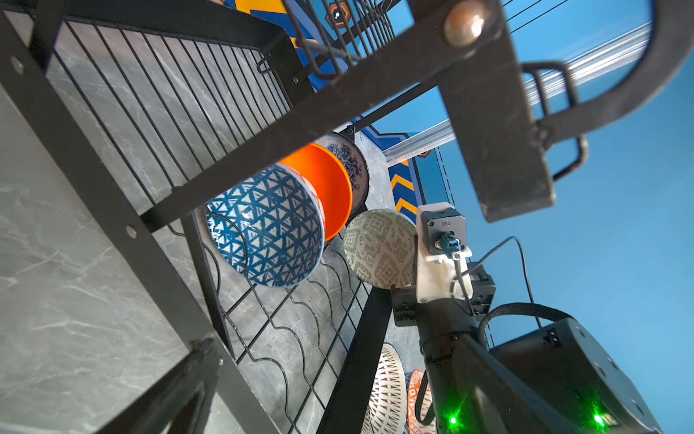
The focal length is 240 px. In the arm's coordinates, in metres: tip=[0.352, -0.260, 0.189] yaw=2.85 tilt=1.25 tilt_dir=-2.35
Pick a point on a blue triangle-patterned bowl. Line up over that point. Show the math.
Blue triangle-patterned bowl: pixel (271, 207)
Where the gripper would land: (144, 360)
Error right in the image ≈ 0.043 m
Error up in the image ≈ 0.122 m
Image right, in the arm's axes = (cos(yaw), sin(yaw)) = (cos(2.85), sin(2.85)) = (-0.958, 0.287)
Image up, in the arm's axes = (-sin(yaw), cos(yaw)) = (-0.287, -0.958)
Move = error right * image right + error up * image up = 0.043 * (-0.958, 0.287) + 0.122 * (-0.287, -0.958) = (-0.076, -0.105) m
Target = tip + move = (0.352, -0.260) + (-0.076, -0.105) = (0.276, -0.365) m
Distance to move = sqrt((-0.076)^2 + (-0.105)^2) = 0.130 m
Already lined up (within 0.02 m)? 0.130 >= 0.02, so no
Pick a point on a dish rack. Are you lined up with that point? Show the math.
Dish rack: pixel (176, 89)
Where the gripper would land: (144, 360)
Error right in the image ≈ -0.054 m (measured parallel to the ground, though from here the point appears right of the landing spot)
Error up in the image ≈ 0.228 m
Image right, in the arm's axes = (cos(yaw), sin(yaw)) = (cos(2.85), sin(2.85)) = (-0.958, 0.287)
Image up, in the arm's axes = (-sin(yaw), cos(yaw)) = (-0.287, -0.958)
Move = error right * image right + error up * image up = -0.054 * (-0.958, 0.287) + 0.228 * (-0.287, -0.958) = (-0.014, -0.234) m
Target = tip + move = (0.352, -0.260) + (-0.014, -0.234) = (0.338, -0.494) m
Distance to move = sqrt((-0.014)^2 + (-0.234)^2) = 0.234 m
Lined up (within 0.02 m)? 0.234 >= 0.02, so no
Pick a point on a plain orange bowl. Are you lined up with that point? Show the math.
Plain orange bowl: pixel (333, 175)
Where the gripper would land: (144, 360)
Error right in the image ≈ 0.085 m
Error up in the image ≈ 0.166 m
Image right, in the arm's axes = (cos(yaw), sin(yaw)) = (cos(2.85), sin(2.85)) = (-0.958, 0.287)
Image up, in the arm's axes = (-sin(yaw), cos(yaw)) = (-0.287, -0.958)
Move = error right * image right + error up * image up = 0.085 * (-0.958, 0.287) + 0.166 * (-0.287, -0.958) = (-0.129, -0.135) m
Target = tip + move = (0.352, -0.260) + (-0.129, -0.135) = (0.223, -0.395) m
Distance to move = sqrt((-0.129)^2 + (-0.135)^2) = 0.187 m
Lined up (within 0.02 m)? 0.187 >= 0.02, so no
